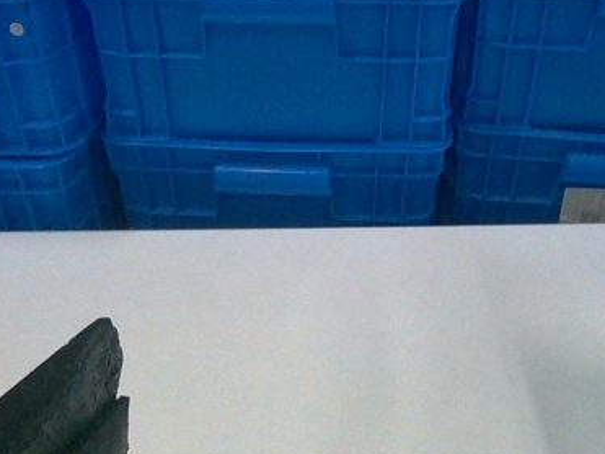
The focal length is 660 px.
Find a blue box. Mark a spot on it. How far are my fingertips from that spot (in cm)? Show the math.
Where the fingertips would meet: pixel (395, 328), depth ~ 10.0 cm
Blue box: pixel (320, 46), depth ~ 53.2 cm
Ahead = object depth - fingertip depth = 53.2 - 10.0 = 43.2 cm
Right of the fingertips ~ -2.3 cm
Down from the fingertips ~ -13.0 cm
Straight-line distance = sqrt(ahead**2 + right**2 + down**2) = sqrt(43.2**2 + (-2.3)**2 + (-13.0)**2) = 45.2 cm
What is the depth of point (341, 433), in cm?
38.1
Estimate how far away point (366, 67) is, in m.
0.54
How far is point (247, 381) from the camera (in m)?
0.42
